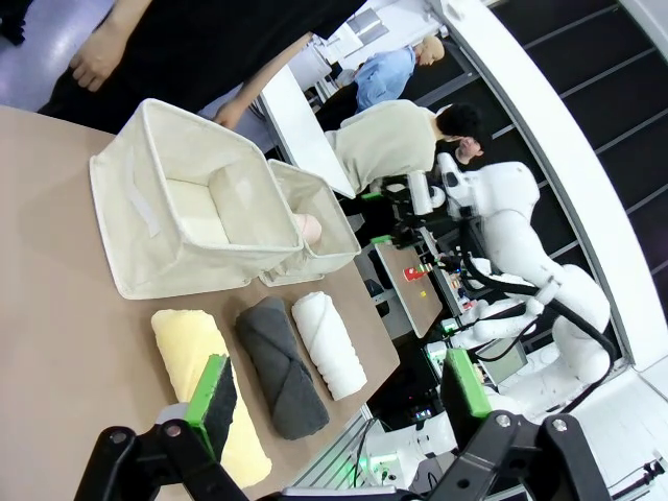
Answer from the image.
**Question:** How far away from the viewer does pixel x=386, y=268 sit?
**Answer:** About 204.8 centimetres

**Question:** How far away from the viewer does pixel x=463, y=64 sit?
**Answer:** About 406.1 centimetres

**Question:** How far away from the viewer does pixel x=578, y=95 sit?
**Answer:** About 332.2 centimetres

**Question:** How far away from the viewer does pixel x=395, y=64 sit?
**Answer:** About 196.2 centimetres

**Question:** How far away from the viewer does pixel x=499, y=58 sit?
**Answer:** About 363.9 centimetres

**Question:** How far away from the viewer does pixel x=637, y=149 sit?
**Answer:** About 312.8 centimetres

